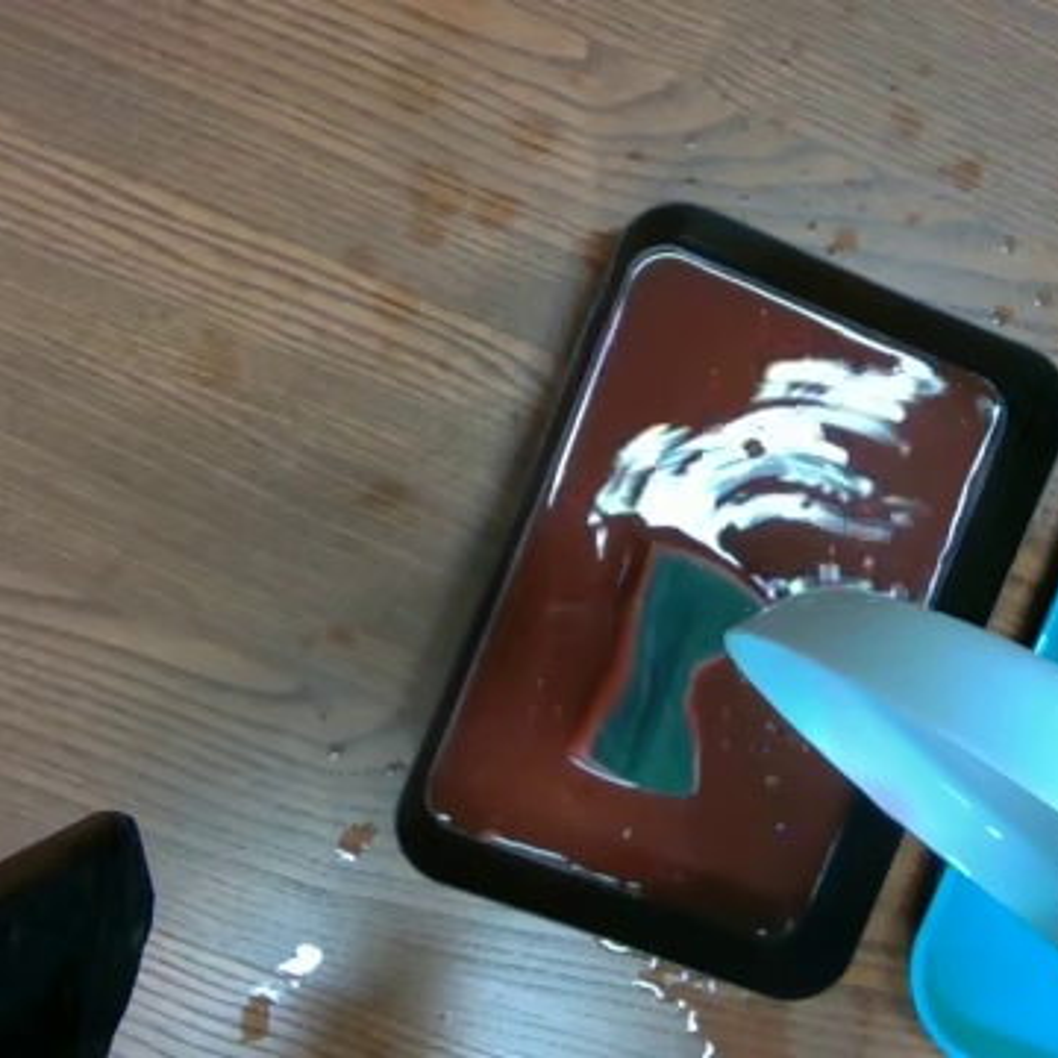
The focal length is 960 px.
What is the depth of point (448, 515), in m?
0.388
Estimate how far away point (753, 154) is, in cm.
38.9
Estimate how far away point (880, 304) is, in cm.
38.7
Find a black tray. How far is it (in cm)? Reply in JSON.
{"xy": [521, 589], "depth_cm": 38.9}
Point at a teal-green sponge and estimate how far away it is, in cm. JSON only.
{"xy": [671, 677], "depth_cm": 39.6}
